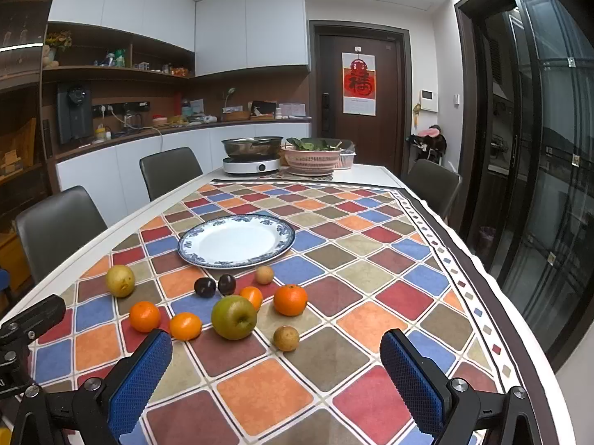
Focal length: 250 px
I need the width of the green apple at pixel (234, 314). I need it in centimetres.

4.7 centimetres

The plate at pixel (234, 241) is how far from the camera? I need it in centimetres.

46.7 centimetres

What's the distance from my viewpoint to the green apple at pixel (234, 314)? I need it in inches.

9.8 inches

